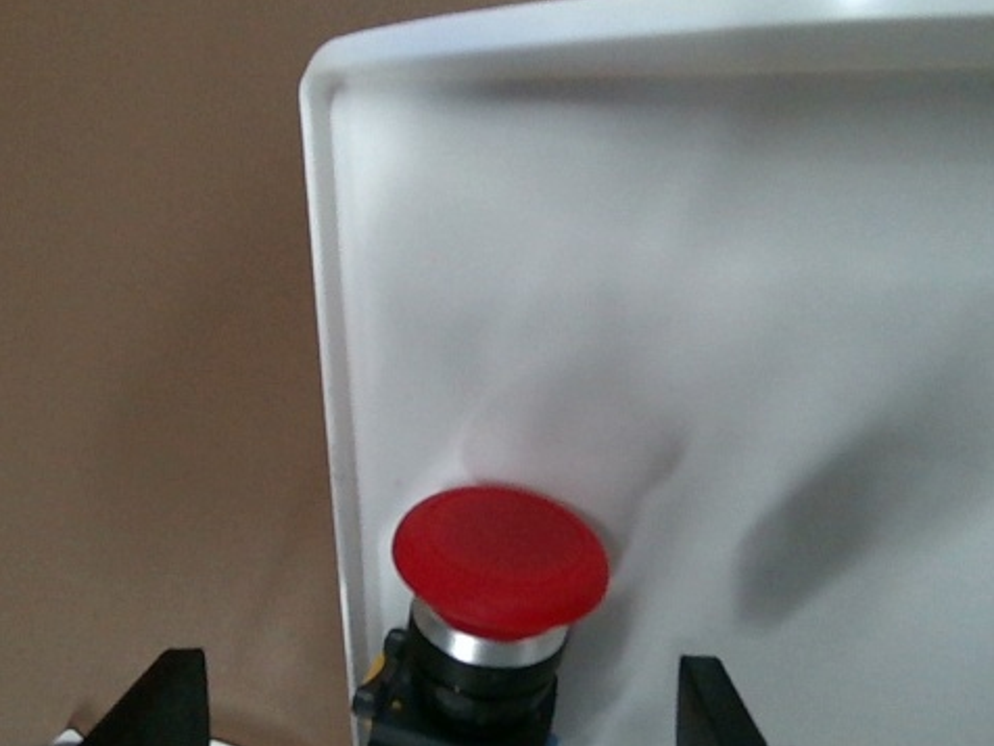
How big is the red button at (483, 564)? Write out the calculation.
True size ≈ 3.8 cm
Endpoints: (407, 584), (595, 537)
Size in pixels = √((595 - 407)² + (584 - 537)²) = 194 px
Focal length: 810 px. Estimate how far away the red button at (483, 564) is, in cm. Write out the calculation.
Distance from the camera = focal length × true size / size in pixels = 810 × 3.8 / 194 = 15.9 cm
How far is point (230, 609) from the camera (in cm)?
36.1
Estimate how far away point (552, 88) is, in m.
0.142
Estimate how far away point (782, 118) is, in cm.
13.3
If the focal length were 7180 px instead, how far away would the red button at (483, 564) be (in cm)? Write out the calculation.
Distance from the camera = focal length × true size / size in pixels = 7180 × 3.8 / 194 = 140.6 cm
